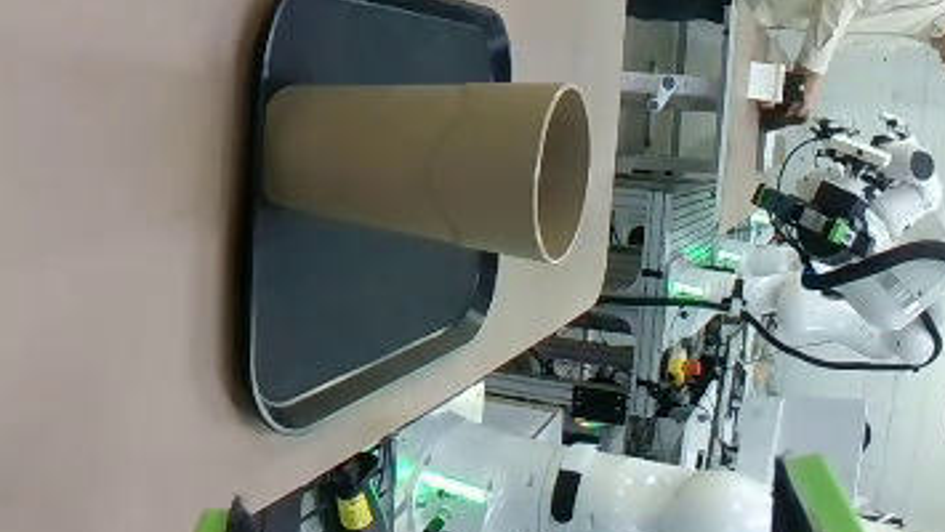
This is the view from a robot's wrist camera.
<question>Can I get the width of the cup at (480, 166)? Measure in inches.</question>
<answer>2.8</answer>
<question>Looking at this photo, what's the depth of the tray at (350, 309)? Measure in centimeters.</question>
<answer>59.1</answer>
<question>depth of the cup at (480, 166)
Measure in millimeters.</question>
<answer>428</answer>
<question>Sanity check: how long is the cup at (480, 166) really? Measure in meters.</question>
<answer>0.167</answer>
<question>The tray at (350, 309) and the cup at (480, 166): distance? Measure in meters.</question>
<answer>0.209</answer>
